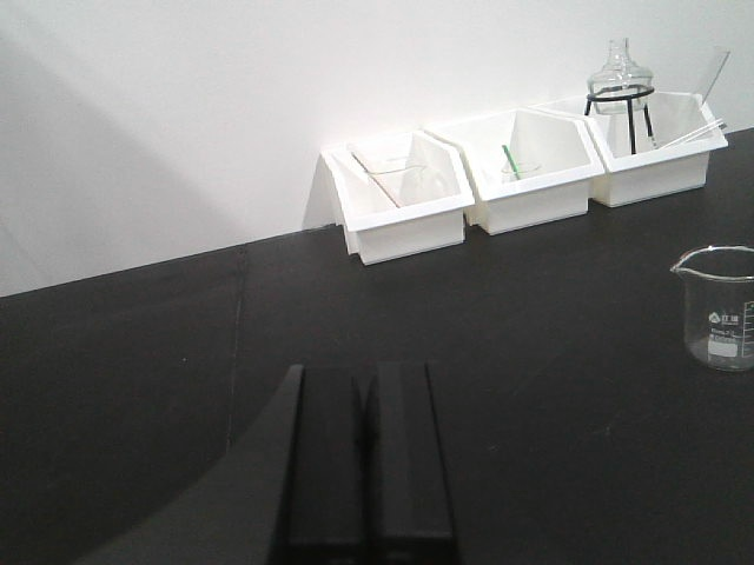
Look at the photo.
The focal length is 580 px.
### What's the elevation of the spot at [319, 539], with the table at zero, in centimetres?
It's 19.7 cm up.

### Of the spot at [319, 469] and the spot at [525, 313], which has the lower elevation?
The spot at [525, 313] is lower.

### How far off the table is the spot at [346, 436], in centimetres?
It's 19.6 cm up.

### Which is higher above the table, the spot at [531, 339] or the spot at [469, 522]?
It's the spot at [469, 522].

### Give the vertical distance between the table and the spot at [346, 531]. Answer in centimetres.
Its height is 19.6 cm.

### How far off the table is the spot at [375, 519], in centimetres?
Its height is 19.7 cm.

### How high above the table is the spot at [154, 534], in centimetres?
Its height is 20.6 cm.

